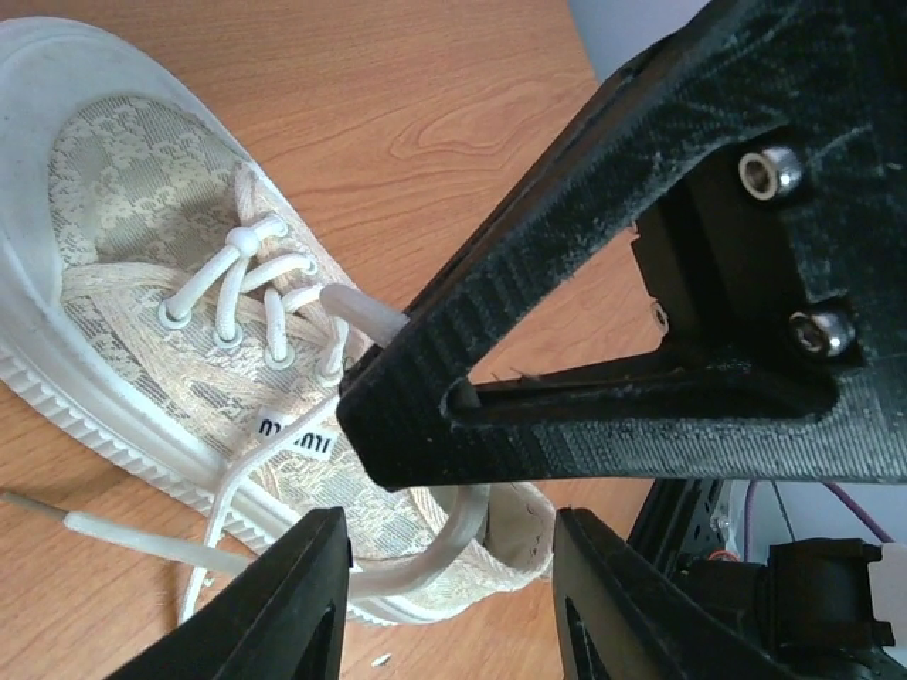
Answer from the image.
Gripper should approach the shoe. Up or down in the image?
Up.
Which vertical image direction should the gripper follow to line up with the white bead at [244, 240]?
Up.
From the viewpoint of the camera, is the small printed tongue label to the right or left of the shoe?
Right.
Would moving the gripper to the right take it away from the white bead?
Yep.
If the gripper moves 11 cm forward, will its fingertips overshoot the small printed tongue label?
Yep.
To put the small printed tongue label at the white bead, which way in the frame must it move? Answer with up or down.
Up.
